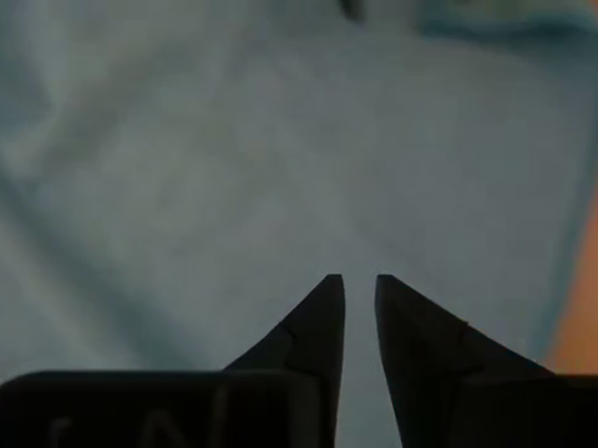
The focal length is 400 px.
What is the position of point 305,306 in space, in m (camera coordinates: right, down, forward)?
(0.002, 0.017, 0.083)

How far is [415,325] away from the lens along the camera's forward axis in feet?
0.239

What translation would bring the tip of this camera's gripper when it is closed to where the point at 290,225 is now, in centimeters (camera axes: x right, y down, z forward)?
(-2.1, -1.9, 5.1)

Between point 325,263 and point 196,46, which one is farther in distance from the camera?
point 196,46

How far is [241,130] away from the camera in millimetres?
170

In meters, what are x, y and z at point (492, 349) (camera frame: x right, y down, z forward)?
(0.032, 0.020, 0.063)

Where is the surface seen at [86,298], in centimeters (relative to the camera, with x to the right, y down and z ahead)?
(-8.7, 3.1, 17.2)

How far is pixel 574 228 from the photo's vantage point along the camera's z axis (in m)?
0.138

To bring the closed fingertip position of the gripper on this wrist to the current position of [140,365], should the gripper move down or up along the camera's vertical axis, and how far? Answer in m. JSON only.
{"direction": "down", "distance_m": 0.036}

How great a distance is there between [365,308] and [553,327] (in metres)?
0.066

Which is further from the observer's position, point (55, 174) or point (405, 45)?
point (55, 174)

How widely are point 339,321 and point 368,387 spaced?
0.079 m

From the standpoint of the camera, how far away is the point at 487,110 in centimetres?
15.1

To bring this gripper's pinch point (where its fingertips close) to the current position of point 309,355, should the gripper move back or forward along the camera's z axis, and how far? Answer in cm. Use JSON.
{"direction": "back", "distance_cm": 4.6}

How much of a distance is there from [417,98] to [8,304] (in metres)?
0.191

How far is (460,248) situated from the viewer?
0.475 feet

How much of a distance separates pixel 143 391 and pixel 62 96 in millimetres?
197

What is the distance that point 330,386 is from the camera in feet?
0.203

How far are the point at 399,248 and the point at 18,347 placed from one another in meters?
0.161

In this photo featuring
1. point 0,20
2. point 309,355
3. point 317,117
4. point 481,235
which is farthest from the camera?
point 0,20

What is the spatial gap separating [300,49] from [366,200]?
2.83 inches

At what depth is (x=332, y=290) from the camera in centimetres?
9.2

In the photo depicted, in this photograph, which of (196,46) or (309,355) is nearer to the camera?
(309,355)

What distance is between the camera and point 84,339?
16.9 centimetres

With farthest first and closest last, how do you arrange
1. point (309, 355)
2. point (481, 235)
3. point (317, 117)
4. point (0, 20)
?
1. point (0, 20)
2. point (317, 117)
3. point (481, 235)
4. point (309, 355)

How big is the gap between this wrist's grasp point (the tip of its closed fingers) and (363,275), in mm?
42

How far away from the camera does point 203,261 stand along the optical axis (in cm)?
16.4
